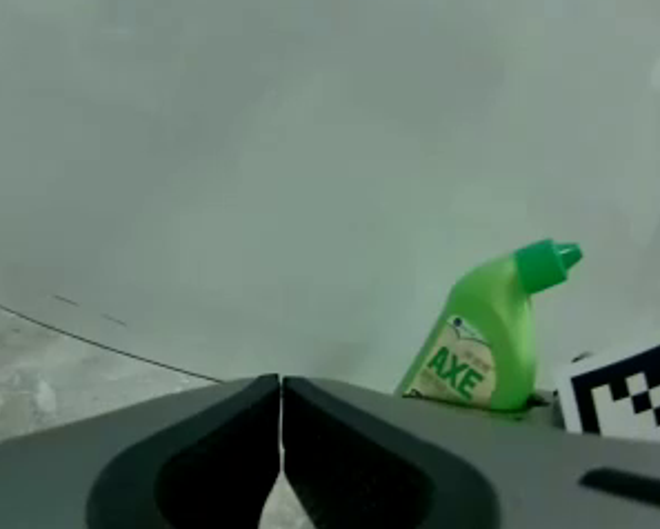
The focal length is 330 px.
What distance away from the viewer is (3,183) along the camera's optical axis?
195mm

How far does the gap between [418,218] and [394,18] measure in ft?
0.516

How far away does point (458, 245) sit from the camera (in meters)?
0.292

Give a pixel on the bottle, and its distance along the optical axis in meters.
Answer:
[487,334], 0.199 meters

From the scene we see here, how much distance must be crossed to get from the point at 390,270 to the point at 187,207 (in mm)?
173

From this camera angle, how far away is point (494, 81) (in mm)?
240

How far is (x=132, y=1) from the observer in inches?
6.54

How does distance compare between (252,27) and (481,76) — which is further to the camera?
(481,76)

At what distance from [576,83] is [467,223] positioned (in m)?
0.171

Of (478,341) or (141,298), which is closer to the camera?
(478,341)

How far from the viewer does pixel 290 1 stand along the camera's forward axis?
0.190m

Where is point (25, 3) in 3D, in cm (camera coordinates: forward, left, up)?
(14.3, 22.8, 19.5)

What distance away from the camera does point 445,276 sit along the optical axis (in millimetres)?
302

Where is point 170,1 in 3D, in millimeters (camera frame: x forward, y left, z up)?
(173, 108, 183)

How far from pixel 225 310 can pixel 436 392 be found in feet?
0.570

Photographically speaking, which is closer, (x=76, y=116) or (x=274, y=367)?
(x=76, y=116)

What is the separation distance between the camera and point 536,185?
0.285 m

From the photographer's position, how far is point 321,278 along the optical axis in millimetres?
279
